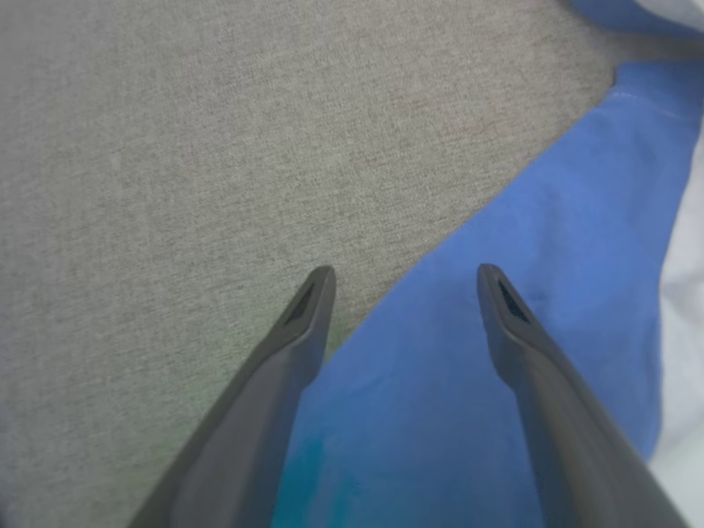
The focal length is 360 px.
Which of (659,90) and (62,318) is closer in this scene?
(659,90)

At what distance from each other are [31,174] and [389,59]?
14.8 centimetres

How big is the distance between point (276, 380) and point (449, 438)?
5.7cm

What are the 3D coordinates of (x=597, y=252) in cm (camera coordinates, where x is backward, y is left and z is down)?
(-9.9, -7.3, -0.3)

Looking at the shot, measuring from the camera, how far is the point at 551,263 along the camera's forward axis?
4.00 inches

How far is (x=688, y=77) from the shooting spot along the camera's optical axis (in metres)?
0.106

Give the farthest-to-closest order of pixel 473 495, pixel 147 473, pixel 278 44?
pixel 278 44
pixel 147 473
pixel 473 495

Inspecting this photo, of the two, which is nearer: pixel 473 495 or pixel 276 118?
pixel 473 495

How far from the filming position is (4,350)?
13.5cm

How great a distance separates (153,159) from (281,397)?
0.111m

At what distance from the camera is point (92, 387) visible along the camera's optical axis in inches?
4.96

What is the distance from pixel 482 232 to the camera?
110 mm

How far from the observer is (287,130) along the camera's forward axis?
5.19 inches

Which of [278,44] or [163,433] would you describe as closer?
[163,433]

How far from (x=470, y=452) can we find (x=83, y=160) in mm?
172

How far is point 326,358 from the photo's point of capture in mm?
113

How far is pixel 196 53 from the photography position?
14.9cm

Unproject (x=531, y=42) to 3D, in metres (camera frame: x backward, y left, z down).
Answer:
(-0.122, -0.066, -0.083)

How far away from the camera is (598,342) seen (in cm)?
9.4

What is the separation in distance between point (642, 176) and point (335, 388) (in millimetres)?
118

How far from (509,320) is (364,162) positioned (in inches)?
2.87

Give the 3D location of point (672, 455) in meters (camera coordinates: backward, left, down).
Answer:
(-0.088, -0.087, 0.053)

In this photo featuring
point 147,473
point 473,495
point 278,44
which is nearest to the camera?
point 473,495
